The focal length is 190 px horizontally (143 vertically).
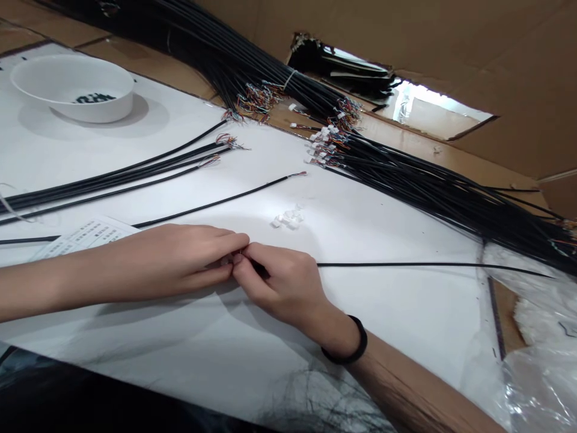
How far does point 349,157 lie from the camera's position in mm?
315

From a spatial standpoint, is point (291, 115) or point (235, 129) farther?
point (291, 115)

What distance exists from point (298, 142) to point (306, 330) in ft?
1.108

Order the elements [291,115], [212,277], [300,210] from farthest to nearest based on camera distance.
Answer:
1. [291,115]
2. [300,210]
3. [212,277]

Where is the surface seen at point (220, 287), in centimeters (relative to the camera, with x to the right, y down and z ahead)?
(-7.2, 9.8, 19.0)

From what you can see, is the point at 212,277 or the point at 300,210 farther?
the point at 300,210

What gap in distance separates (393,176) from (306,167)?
0.143m

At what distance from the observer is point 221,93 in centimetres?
29.3

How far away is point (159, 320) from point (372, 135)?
503mm

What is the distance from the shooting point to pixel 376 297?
0.828 feet

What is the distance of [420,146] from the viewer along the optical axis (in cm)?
43.8

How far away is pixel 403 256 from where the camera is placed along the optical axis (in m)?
0.296

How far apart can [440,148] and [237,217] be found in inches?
18.80

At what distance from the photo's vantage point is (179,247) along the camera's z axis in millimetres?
128

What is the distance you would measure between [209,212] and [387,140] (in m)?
0.401

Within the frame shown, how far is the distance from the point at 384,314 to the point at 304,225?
16.6 centimetres

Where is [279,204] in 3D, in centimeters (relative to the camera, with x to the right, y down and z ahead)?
(-1.4, -2.2, 25.9)

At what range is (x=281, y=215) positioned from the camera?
0.834ft

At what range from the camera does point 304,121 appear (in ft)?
1.137

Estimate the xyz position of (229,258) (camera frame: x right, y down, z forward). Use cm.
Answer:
(-6.4, 5.9, 19.3)

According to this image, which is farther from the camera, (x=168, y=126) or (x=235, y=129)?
(x=235, y=129)

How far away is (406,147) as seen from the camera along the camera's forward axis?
42.4 cm

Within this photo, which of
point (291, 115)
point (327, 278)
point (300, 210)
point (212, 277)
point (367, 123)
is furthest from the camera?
point (367, 123)
